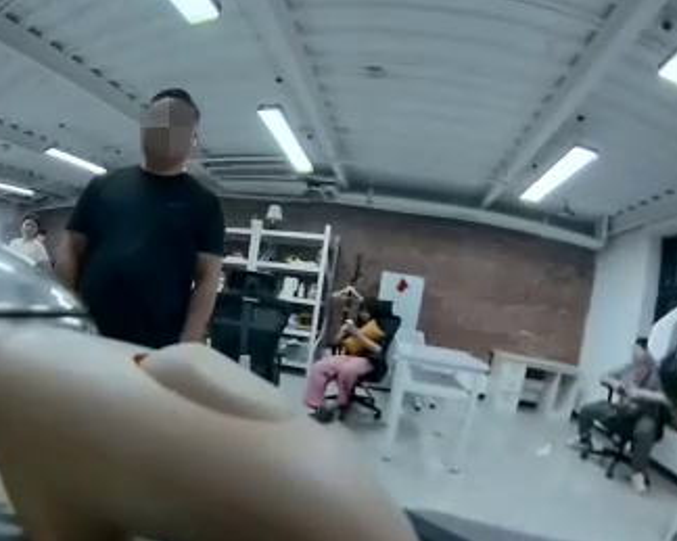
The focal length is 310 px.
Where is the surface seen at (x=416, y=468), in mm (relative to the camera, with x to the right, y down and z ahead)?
(554, 1340, 1829)

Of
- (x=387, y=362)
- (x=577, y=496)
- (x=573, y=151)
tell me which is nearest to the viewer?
(x=577, y=496)

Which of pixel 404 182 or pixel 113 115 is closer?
pixel 113 115

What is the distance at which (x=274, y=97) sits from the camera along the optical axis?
9.606ft

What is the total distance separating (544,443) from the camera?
8.060 ft

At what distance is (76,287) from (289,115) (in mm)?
2864

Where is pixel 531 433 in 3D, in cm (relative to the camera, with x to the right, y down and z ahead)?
(210.1, 163.1, 272.2)

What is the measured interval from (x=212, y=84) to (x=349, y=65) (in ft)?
4.196

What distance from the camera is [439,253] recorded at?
14.196 ft

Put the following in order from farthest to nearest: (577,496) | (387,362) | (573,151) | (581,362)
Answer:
(581,362) → (387,362) → (573,151) → (577,496)

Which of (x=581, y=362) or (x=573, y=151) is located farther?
(x=581, y=362)

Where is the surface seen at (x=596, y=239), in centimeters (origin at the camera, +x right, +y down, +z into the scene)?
(355.8, -63.6, 378.8)

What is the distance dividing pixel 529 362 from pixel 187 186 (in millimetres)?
4143

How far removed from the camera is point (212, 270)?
1.056m

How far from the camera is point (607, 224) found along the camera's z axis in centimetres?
369.9

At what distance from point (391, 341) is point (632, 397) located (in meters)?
2.264

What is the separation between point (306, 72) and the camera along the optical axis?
7.912 feet

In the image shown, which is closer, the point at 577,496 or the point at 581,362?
the point at 577,496

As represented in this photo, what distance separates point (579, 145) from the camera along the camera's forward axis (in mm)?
2144

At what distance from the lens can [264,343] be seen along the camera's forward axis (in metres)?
1.885

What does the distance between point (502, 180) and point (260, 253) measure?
316.2cm

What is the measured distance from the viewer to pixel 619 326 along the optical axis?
10.167ft

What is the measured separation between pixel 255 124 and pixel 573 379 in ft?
16.535
